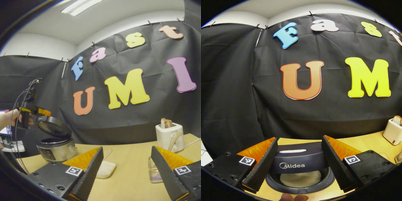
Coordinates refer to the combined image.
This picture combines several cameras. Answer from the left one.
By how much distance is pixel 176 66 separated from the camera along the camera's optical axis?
1.724ft

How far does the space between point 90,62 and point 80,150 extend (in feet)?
3.528

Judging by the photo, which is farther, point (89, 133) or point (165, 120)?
point (89, 133)

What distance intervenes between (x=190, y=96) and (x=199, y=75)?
218mm

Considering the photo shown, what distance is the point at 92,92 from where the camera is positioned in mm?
983

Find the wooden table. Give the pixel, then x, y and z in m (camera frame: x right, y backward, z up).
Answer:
(130, 180), at (0.080, -0.222, -0.320)

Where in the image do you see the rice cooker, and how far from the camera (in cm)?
[56, 148], 44.3 cm

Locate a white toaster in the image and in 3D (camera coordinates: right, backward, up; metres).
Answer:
(170, 136), at (0.321, -0.347, -0.186)

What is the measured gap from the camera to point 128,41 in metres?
0.848

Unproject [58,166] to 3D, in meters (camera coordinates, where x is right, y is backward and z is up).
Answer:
(-0.050, -0.071, -0.071)

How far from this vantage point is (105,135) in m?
0.819

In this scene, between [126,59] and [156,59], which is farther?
[126,59]

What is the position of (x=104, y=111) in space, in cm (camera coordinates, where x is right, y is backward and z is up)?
(3.5, -85.1, -10.8)

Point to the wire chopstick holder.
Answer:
(154, 172)

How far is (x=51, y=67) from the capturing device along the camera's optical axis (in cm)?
129.5

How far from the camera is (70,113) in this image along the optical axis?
3.657 feet

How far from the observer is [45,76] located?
122.0 centimetres

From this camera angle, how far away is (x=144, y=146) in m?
0.547

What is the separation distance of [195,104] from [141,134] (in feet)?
1.592

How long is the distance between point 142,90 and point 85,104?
58.6 centimetres

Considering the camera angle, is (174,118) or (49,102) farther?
(49,102)
